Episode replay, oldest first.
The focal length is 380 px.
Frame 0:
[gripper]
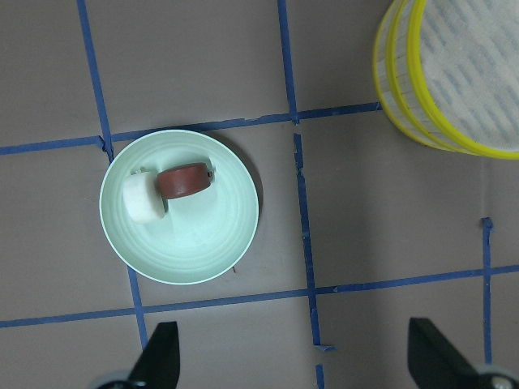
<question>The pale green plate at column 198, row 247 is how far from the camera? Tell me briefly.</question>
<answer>51 centimeters, roughly.</answer>
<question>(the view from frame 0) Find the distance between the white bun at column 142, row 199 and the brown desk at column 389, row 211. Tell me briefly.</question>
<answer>Straight line: 32 centimeters.</answer>
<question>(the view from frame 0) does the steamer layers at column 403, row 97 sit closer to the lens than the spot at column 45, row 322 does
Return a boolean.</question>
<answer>true</answer>
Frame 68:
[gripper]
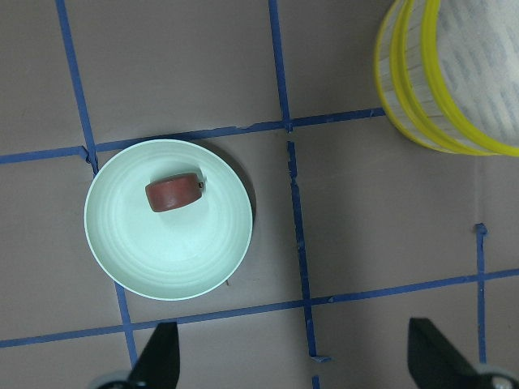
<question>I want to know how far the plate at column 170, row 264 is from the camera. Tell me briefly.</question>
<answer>Looks like 48 centimeters.</answer>
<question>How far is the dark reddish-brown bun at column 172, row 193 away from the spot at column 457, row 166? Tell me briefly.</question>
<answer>Approximately 36 centimeters.</answer>
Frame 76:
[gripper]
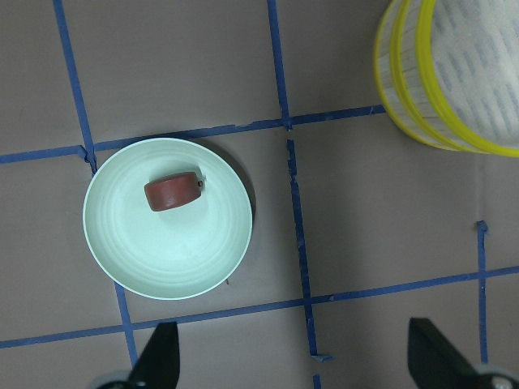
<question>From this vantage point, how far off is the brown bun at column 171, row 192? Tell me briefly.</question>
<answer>Estimated at 42 centimeters.</answer>
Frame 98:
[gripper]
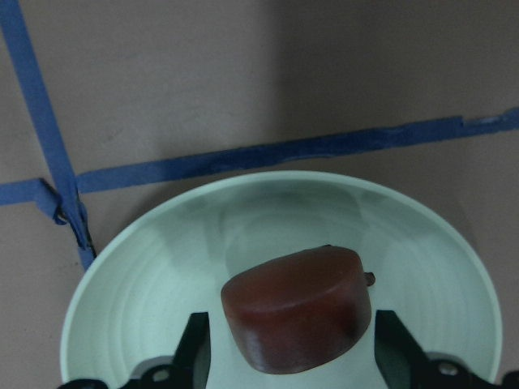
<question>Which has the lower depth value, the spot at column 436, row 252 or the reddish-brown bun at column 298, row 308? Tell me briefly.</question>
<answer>The closer one is the reddish-brown bun at column 298, row 308.</answer>
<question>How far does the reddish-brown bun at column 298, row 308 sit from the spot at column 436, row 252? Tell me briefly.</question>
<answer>It's about 7 centimeters.</answer>
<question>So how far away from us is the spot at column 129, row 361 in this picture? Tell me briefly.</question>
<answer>19 centimeters from the camera.</answer>
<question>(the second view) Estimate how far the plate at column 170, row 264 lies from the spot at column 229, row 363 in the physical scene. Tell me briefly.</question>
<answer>~16 centimeters</answer>
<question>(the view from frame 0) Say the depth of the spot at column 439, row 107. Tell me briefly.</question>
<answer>38 centimeters, roughly.</answer>
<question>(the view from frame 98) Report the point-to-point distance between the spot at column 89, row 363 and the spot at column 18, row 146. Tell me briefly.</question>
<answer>Best guess: 10 centimeters.</answer>
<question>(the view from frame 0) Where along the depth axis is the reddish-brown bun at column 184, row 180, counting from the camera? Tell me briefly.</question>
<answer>Looks like 45 centimeters.</answer>
